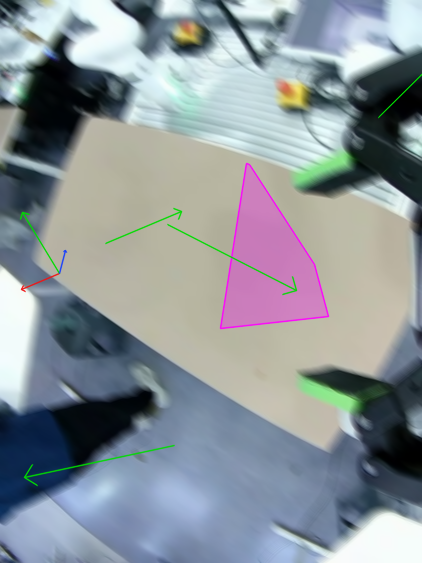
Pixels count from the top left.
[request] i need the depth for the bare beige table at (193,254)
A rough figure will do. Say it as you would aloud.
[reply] Eighty-five centimetres.
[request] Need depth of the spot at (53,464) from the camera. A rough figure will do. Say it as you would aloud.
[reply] One hundred centimetres.
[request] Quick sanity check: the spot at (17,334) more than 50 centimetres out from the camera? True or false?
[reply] True.
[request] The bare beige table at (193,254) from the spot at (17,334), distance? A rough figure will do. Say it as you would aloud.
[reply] Ninety-three centimetres.
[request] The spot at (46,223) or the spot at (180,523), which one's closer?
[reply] The spot at (46,223).
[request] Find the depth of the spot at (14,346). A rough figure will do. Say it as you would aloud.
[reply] One hundred twenty centimetres.
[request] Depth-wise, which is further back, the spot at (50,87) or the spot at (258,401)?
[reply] The spot at (50,87).
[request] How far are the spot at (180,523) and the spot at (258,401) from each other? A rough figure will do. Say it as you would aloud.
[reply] One hundred ninety-six centimetres.
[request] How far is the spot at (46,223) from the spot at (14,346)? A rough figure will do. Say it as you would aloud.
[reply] Fifty-eight centimetres.
